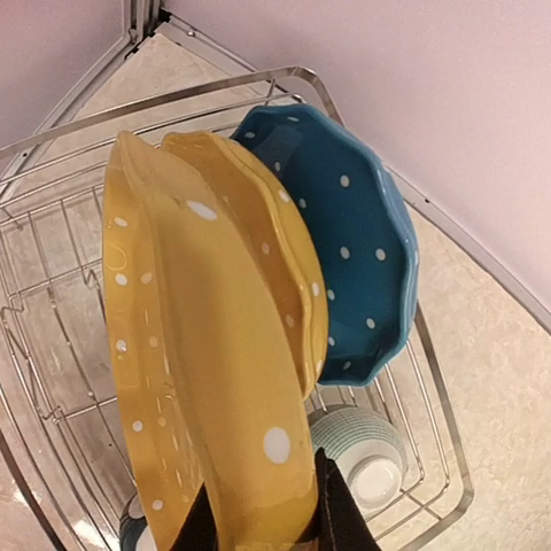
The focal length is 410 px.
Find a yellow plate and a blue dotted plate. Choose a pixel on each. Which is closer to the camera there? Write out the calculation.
Yellow plate: pixel (262, 209), depth ~ 18.4 cm
Blue dotted plate: pixel (336, 178), depth ~ 22.7 cm
Depths: 18.4 < 22.7
Closer: yellow plate
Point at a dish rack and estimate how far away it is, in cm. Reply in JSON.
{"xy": [20, 274], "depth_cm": 31.7}
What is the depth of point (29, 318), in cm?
31.5
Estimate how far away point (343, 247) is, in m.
0.24
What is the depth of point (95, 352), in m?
0.33
